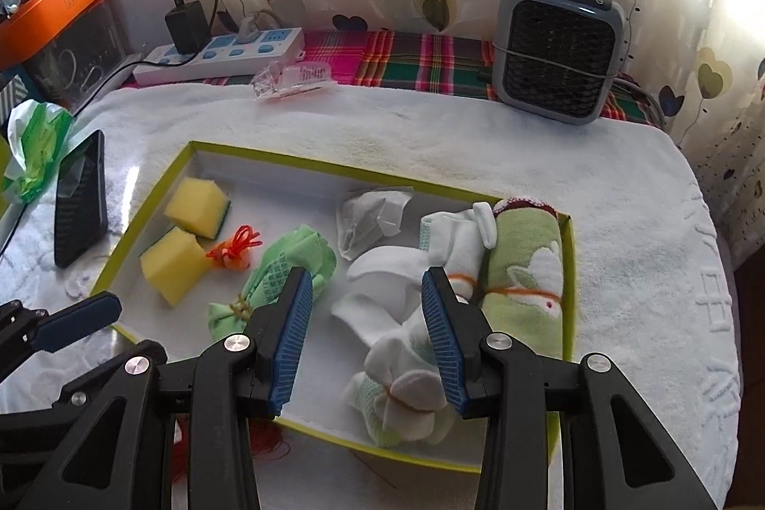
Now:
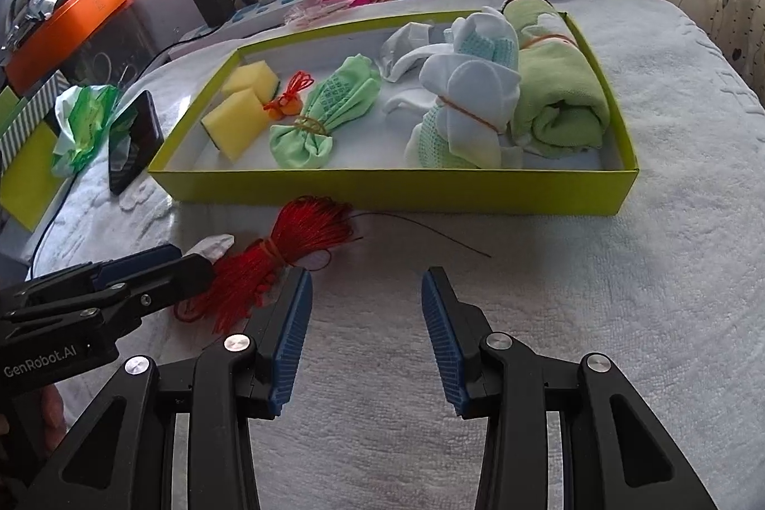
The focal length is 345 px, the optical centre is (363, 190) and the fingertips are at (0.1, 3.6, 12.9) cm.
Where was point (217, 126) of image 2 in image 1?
[155, 275]
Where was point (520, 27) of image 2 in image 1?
[508, 264]
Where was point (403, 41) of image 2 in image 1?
[370, 218]
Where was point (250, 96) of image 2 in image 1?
[191, 245]
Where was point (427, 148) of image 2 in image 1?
[361, 409]
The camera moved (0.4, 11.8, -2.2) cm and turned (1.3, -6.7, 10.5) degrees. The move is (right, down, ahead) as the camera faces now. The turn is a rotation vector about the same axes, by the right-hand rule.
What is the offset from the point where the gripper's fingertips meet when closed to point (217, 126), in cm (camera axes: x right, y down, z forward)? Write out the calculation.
In image 1: (155, 275)
Lens distortion: too large to triangulate
Estimated depth ≈ 20.9 cm
Right of the camera ≈ -9.6 cm
Down from the camera ≈ -4.2 cm
From the fingertips = (right, down, depth) − fingertips = (-9.6, -4.2, 20.9) − (0.1, 3.6, 12.9) = (-9.7, -7.8, 8.0) cm
Is that point where the fingertips would close? no
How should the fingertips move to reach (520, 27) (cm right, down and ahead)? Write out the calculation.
In image 1: (508, 264)
Lens distortion: too large to triangulate
Estimated depth ≈ 16.7 cm
Right of the camera ≈ 9.1 cm
Down from the camera ≈ -9.4 cm
From the fingertips = (right, down, depth) − fingertips = (9.1, -9.4, 16.7) − (0.1, 3.6, 12.9) = (9.0, -13.0, 3.8) cm
Is that point where the fingertips would close? no
